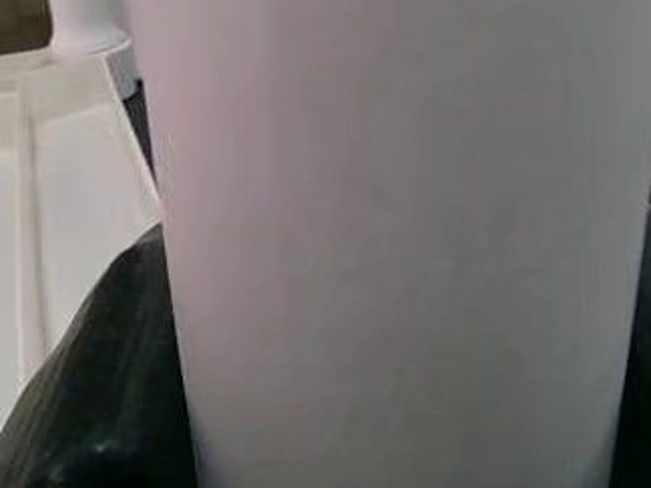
In terms of distance from the camera, does the spot at pixel (x=67, y=33) exceed the spot at pixel (x=131, y=252)? (Y/N)
Y

In this photo, does the spot at pixel (x=531, y=105) lie less than 10 centimeters from the point the shot was taken from? (Y/N)
Y

Of the two, the spot at pixel (x=37, y=79) and the spot at pixel (x=473, y=29), which one is farther back?
the spot at pixel (x=37, y=79)

is the spot at pixel (x=495, y=37) behind the spot at pixel (x=103, y=57) depth-wise
(Y/N)
N

